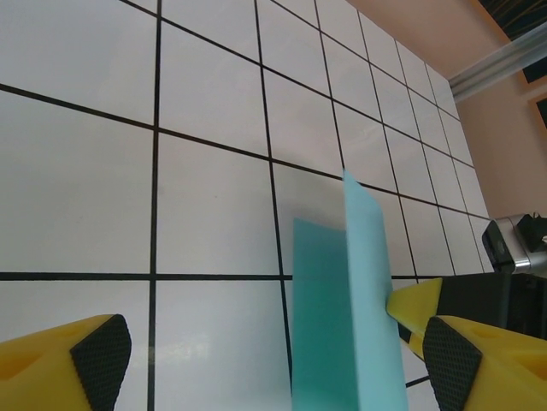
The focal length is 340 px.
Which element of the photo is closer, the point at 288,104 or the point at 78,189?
the point at 78,189

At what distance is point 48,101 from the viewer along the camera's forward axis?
192mm

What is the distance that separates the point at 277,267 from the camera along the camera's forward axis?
0.26m

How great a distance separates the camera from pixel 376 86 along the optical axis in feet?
1.53

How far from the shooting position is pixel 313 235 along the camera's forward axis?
29.6cm

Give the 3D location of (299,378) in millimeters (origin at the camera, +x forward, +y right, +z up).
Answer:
(242, 20, -123)

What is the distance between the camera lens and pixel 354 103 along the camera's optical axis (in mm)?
413

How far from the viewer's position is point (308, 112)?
1.140 feet

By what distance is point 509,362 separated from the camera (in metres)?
0.07

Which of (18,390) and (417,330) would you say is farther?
(417,330)

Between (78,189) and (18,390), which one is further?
(78,189)

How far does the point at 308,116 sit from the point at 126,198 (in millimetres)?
207

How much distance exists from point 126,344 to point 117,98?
0.580ft

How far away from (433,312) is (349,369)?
113 millimetres

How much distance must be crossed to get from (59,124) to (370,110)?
13.96 inches

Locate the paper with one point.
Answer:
(347, 324)

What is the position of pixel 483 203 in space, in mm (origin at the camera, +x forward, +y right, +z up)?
(602, 380, 7)

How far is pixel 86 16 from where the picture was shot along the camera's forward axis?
0.732 feet
